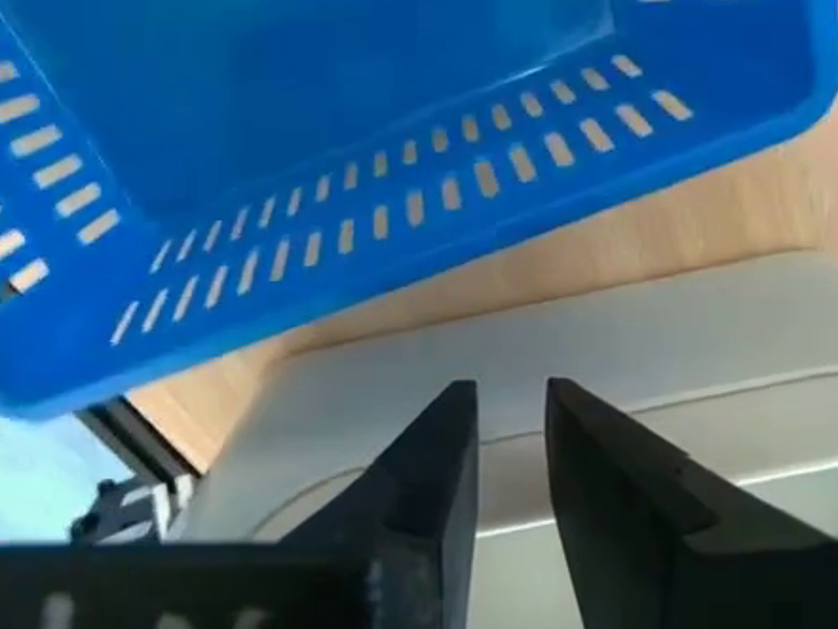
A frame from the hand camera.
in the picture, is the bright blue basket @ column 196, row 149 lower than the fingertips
No.

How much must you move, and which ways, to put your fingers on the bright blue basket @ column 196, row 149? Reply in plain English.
The gripper-frame move from the fingertips to the bright blue basket is 3.7 inches to the left, 1.3 inches up and 3.8 inches forward.

